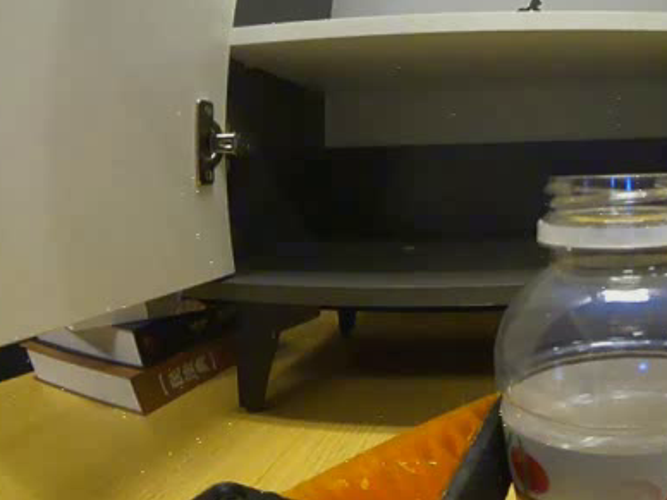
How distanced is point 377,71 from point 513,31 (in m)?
0.18

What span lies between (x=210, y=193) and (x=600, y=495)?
368 millimetres

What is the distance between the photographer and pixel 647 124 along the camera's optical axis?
55.6 centimetres

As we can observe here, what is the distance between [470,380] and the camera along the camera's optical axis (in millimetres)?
512

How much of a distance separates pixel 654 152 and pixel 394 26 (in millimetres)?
399

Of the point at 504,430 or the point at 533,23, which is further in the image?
the point at 533,23

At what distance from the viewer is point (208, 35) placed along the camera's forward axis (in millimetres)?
383

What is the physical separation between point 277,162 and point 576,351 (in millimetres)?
485

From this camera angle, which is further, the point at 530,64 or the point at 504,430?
the point at 530,64

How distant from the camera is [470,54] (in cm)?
43.3

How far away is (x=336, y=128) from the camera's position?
0.69m

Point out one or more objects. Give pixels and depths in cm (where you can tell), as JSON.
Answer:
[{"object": "grey cabinet", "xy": [523, 35], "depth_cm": 36.5}, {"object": "clear bottle", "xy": [626, 421]}]

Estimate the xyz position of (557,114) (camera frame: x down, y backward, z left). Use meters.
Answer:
(-0.184, -0.594, -0.262)

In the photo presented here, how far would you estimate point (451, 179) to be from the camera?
2.193 feet

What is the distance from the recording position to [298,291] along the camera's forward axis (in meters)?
0.44

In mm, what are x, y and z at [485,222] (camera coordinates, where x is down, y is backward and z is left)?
(-39, -671, -191)

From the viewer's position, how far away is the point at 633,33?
331 millimetres

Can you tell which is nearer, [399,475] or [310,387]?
[399,475]
